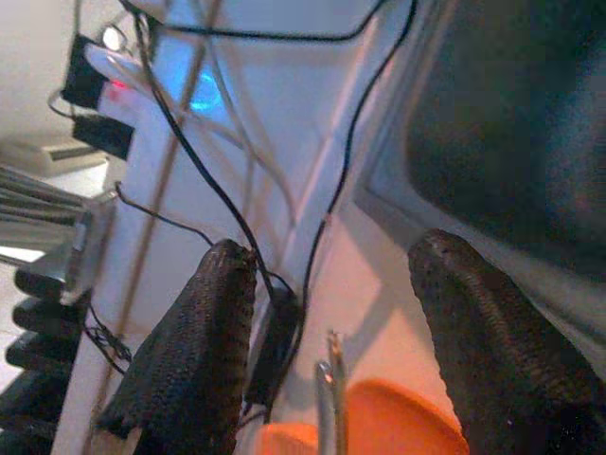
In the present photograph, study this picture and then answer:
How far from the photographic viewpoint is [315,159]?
454 mm

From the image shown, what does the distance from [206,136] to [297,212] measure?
5.41 inches

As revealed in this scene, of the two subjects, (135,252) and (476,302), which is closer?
(476,302)

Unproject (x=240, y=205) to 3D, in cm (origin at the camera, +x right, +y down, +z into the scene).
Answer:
(-7.4, -2.8, 44.0)

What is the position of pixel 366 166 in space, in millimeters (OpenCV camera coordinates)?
(63, -64, 387)

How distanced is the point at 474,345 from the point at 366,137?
0.369 meters

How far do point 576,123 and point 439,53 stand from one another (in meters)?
0.139

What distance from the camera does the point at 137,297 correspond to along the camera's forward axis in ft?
1.547

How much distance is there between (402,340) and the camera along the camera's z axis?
22.9 cm

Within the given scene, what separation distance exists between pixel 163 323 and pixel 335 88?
404 millimetres

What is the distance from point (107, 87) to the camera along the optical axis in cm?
44.2

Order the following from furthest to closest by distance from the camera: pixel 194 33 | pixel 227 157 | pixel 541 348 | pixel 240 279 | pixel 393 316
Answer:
pixel 227 157 > pixel 194 33 > pixel 393 316 > pixel 240 279 > pixel 541 348

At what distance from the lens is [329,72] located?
42.1 cm

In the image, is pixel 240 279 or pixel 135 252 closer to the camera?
pixel 240 279

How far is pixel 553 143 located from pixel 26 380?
29.86 inches

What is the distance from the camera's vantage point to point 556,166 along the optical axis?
0.340 m

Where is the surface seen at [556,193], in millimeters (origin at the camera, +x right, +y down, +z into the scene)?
(216, -31, 327)

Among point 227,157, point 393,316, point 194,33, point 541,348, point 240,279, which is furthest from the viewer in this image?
point 227,157

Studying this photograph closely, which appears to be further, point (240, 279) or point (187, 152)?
point (187, 152)

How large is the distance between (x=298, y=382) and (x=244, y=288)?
33.9cm

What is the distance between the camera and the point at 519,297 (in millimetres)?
72

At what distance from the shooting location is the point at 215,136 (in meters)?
0.414

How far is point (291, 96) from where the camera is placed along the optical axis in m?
0.420
